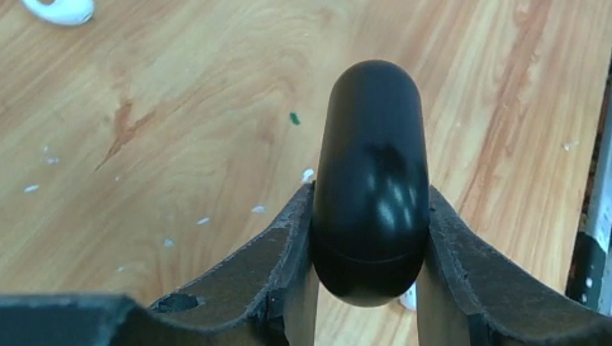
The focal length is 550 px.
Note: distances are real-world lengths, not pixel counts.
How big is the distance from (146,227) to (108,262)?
0.02m

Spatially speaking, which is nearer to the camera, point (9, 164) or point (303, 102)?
point (9, 164)

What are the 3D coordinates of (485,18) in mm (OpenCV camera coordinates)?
(107, -92, 311)

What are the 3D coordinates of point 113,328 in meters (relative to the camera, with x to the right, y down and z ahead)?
(-0.011, 0.009, 0.034)

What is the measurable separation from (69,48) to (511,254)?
0.20 metres

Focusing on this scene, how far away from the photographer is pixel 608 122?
1.069ft

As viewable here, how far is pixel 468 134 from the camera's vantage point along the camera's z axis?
269mm

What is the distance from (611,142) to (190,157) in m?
0.26

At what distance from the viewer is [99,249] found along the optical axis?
0.610 ft

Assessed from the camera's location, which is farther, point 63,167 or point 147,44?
point 147,44

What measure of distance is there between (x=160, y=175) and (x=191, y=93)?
0.04 meters

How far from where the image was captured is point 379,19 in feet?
0.90

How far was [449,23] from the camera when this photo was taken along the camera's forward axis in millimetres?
295

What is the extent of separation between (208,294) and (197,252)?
119mm

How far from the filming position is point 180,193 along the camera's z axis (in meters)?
0.20

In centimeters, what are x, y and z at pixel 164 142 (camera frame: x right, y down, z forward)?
(-5.1, -1.1, 20.7)

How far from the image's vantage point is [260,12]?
0.25 m

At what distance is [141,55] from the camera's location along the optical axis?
0.22 meters

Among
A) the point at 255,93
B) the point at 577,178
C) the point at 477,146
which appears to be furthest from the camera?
the point at 577,178

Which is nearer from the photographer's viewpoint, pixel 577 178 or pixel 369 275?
pixel 369 275

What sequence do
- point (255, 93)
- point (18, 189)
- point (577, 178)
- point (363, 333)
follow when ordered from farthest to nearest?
point (577, 178) > point (255, 93) > point (363, 333) > point (18, 189)

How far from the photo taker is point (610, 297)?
268mm

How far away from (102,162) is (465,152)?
16.3 centimetres
